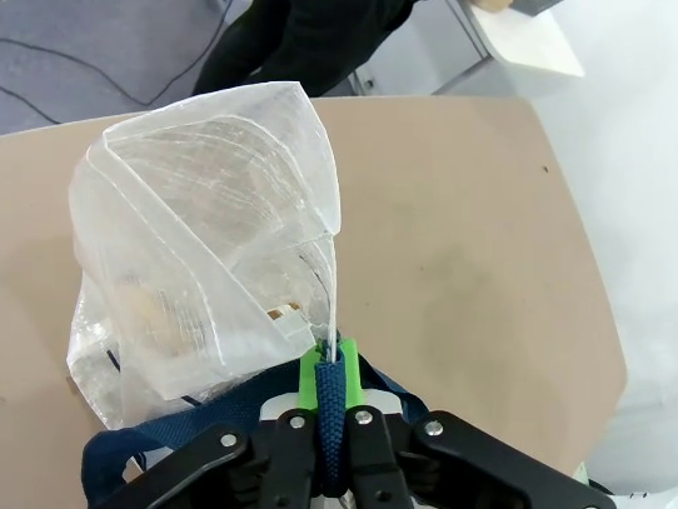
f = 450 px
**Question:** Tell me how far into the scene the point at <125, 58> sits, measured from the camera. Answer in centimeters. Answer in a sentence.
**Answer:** In this image, the depth of the point at <125, 58> is roughly 131.7cm.

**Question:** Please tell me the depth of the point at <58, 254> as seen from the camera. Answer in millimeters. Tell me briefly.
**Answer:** Measured from the camera, the point at <58, 254> is 278mm away.

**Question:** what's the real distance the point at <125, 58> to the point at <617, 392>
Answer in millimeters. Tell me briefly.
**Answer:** The point at <125, 58> and the point at <617, 392> are 1666mm apart.

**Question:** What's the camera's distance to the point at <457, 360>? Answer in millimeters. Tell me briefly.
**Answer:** The depth of the point at <457, 360> is 478mm.

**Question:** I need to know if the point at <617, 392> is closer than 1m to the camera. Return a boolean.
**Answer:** True

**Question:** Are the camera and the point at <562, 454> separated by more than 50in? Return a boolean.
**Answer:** False

